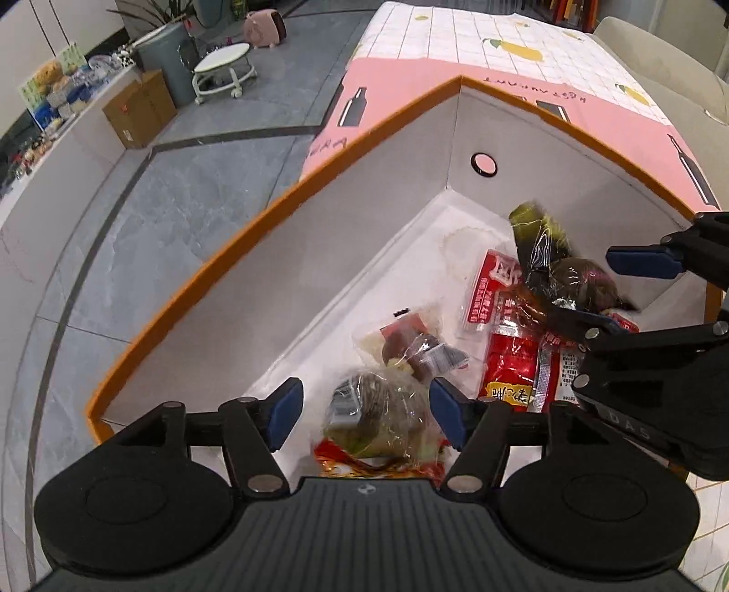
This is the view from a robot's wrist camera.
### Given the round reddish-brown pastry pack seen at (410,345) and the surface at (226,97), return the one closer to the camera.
The round reddish-brown pastry pack seen at (410,345)

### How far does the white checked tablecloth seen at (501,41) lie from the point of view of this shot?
47.1 cm

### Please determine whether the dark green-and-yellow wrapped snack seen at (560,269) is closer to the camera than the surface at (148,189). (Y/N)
Y

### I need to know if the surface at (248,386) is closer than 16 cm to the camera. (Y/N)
N

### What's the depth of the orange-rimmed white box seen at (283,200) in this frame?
14.1 cm

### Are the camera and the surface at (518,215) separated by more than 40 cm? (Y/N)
N

